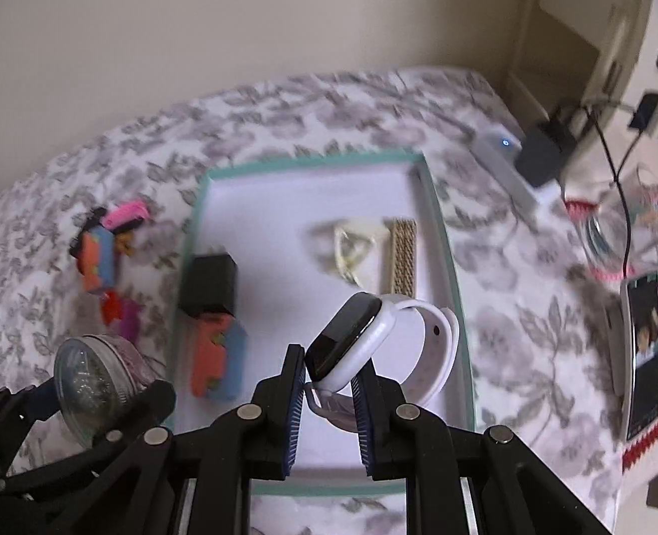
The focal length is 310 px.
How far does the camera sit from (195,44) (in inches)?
14.12

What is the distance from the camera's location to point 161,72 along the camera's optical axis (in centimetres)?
38.6

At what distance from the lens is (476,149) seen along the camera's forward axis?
1.022 feet

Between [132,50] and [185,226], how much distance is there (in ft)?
1.171

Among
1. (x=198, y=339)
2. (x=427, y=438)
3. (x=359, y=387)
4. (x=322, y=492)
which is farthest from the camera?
(x=198, y=339)

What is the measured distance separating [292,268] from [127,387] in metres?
0.178

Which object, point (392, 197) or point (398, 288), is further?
point (392, 197)

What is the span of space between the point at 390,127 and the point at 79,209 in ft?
1.521

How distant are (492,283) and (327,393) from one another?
0.695 feet

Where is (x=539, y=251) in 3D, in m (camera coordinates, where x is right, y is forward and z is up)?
(0.212, 0.259, 0.017)

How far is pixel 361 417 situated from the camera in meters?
0.085

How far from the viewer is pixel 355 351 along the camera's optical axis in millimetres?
98

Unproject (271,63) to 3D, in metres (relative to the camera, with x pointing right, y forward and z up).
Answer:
(-0.091, 0.409, 0.327)

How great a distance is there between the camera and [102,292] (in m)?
0.254

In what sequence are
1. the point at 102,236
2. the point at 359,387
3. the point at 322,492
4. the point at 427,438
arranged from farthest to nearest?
the point at 102,236, the point at 322,492, the point at 359,387, the point at 427,438

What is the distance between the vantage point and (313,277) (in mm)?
266

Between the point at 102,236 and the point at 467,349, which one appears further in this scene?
the point at 102,236

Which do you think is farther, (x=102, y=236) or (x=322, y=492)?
(x=102, y=236)

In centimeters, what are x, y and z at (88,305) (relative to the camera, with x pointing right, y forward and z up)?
(-28.1, 27.8, -4.3)

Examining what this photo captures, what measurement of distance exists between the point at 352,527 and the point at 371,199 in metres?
0.293

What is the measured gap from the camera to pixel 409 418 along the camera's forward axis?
0.074 meters

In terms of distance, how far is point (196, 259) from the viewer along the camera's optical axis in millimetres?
256

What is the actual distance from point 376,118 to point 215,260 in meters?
0.262
